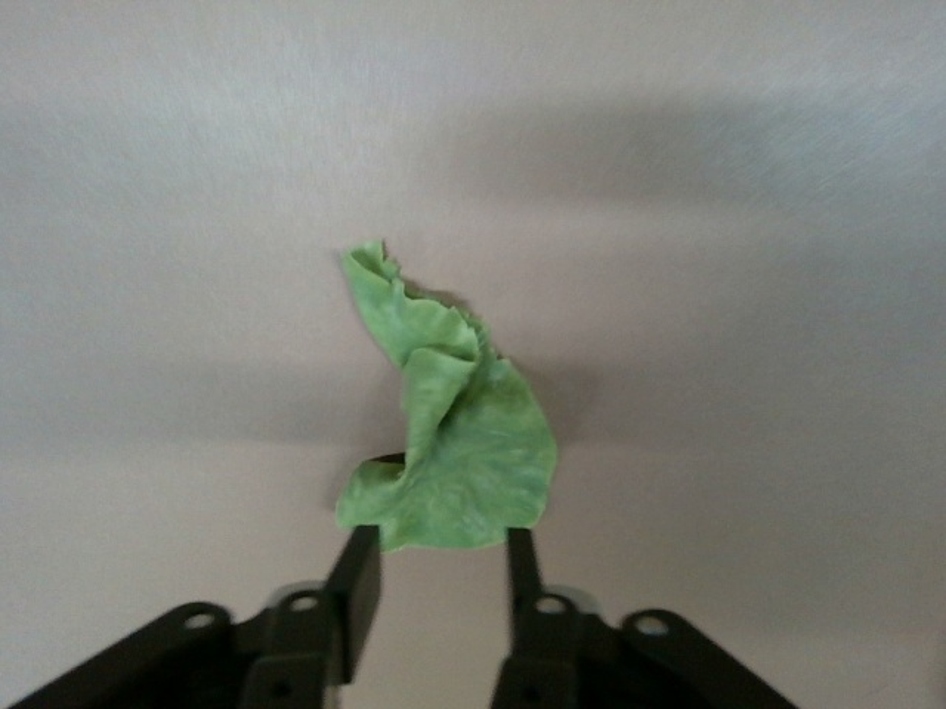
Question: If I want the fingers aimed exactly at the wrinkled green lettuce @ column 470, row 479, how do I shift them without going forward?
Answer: 0.7 centimetres to the right; 0.4 centimetres up

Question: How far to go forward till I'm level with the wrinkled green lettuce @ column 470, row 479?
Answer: ~8.5 centimetres

